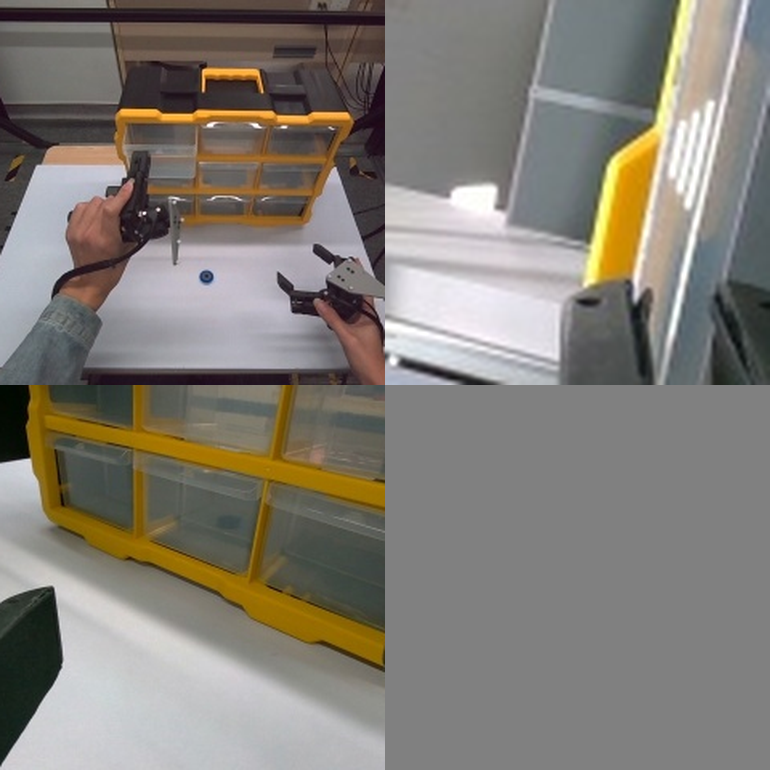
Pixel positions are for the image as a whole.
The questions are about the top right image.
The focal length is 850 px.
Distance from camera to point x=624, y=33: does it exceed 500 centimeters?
no

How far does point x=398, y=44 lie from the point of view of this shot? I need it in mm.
Approximately 2573 millimeters.

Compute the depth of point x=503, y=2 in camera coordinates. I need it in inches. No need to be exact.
The camera is 120 inches from point x=503, y=2.

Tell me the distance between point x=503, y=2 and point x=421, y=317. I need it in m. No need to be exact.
That's roughly 1.75 meters.

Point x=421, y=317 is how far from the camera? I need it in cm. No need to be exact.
I'd estimate 154 centimeters.

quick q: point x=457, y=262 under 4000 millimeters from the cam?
yes

